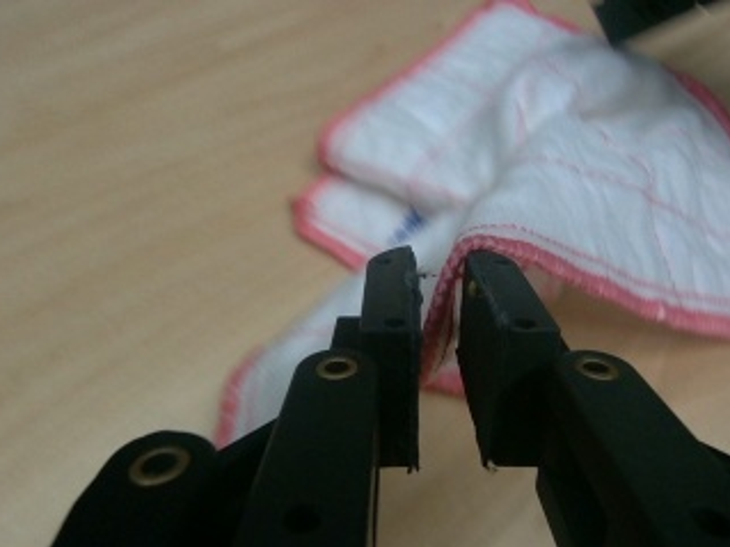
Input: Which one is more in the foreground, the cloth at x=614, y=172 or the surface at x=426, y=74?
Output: The cloth at x=614, y=172 is nearer the lens.
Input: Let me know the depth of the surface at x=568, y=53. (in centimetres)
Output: It's roughly 22.7cm from the lens.
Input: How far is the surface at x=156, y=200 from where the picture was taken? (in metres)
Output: Around 0.220m.
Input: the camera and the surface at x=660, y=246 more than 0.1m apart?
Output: yes
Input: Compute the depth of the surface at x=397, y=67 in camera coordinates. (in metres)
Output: Looks like 0.271m.
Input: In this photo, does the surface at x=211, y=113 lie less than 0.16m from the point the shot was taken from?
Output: no
